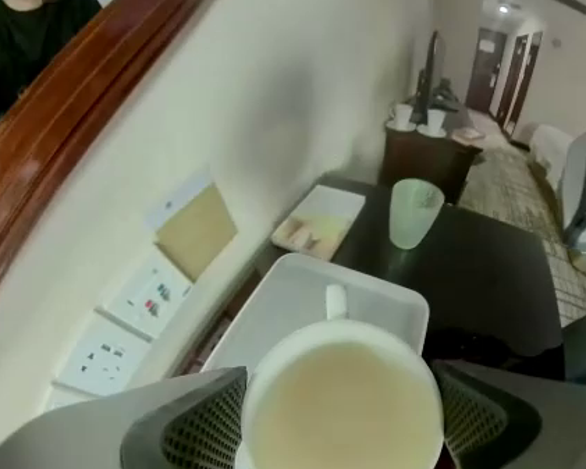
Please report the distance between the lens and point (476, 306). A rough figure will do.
23 cm.

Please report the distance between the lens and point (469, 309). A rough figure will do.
23 cm.

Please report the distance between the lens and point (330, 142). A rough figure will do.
53 cm.

